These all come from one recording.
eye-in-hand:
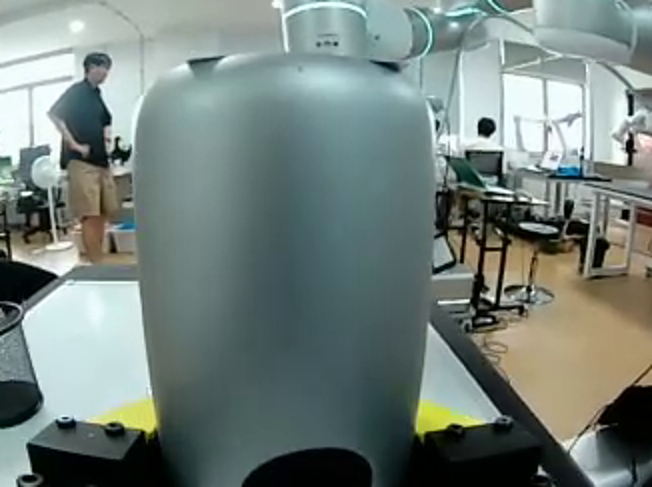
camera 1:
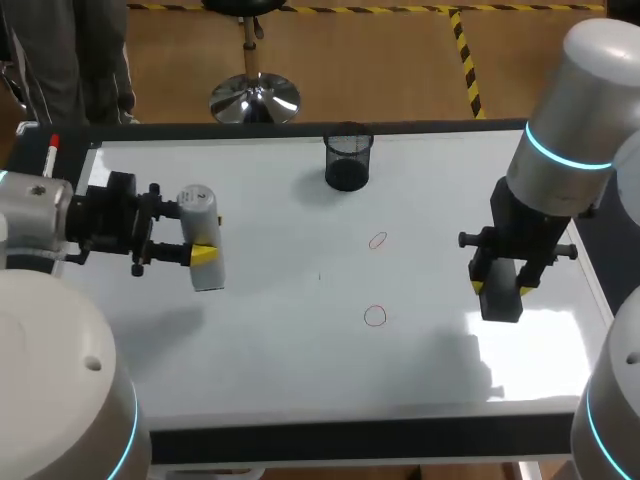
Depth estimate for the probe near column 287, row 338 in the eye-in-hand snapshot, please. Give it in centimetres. 6.6
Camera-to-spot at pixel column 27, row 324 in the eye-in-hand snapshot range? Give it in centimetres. 48.6
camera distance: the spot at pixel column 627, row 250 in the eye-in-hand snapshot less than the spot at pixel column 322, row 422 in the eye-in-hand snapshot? No.
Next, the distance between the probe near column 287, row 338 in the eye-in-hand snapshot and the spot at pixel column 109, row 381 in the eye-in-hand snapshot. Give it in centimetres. 40.2
